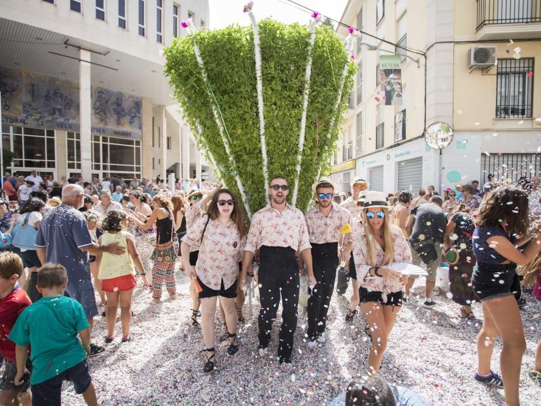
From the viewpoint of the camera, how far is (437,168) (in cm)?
1161

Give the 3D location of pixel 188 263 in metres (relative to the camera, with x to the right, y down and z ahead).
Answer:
(-0.86, 0.64, 3.48)

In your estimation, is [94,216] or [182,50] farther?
[94,216]

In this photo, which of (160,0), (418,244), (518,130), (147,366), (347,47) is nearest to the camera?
(147,366)

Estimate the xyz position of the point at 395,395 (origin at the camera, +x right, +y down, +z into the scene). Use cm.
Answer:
(68, 105, 182)

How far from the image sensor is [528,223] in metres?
2.69

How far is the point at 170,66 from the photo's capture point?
3.88 meters

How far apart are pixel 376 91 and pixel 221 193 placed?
1593 cm

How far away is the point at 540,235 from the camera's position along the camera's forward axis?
2.58 meters

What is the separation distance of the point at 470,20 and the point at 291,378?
1313cm

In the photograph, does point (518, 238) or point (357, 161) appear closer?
point (518, 238)

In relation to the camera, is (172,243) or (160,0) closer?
(172,243)

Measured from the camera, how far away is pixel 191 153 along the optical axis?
3601 centimetres

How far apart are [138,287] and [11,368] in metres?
4.03

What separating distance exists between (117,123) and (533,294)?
76.2 feet

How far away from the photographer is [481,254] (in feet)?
8.93

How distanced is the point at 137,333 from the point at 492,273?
3.96 metres

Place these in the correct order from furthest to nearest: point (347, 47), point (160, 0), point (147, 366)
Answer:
point (160, 0)
point (347, 47)
point (147, 366)

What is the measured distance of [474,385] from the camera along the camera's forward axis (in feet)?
9.88

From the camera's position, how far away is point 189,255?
11.6 ft

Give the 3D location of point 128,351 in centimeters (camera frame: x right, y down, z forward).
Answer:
(-161, 169, 373)

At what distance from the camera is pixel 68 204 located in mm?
3537

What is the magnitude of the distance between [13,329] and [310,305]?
2.75 meters
